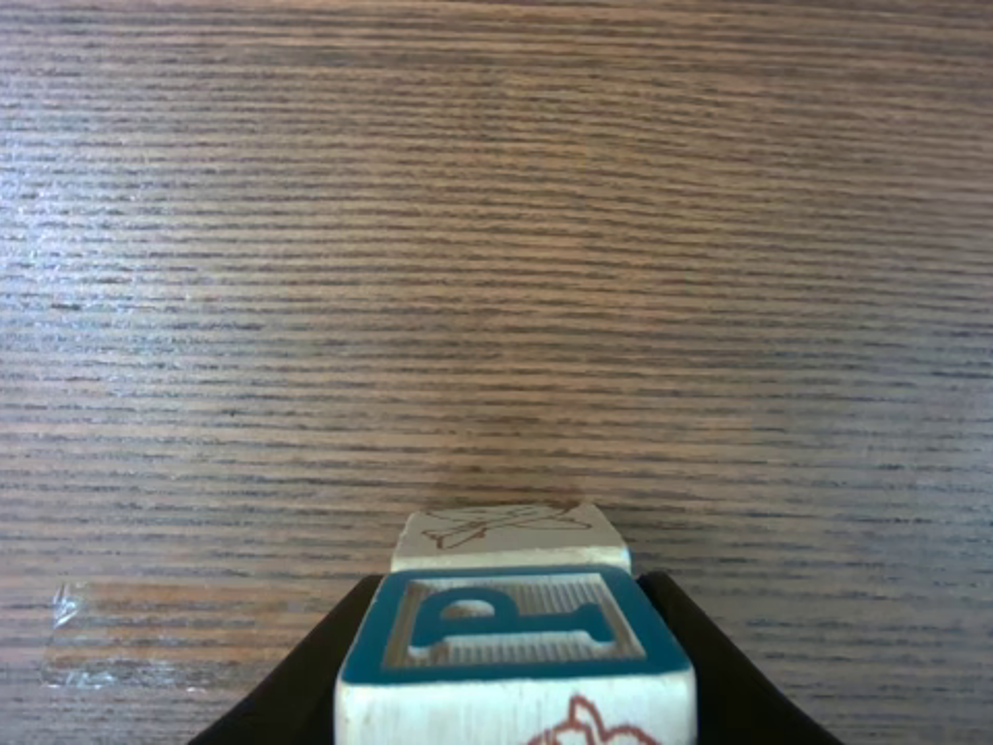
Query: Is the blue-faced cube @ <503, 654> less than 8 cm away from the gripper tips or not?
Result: yes
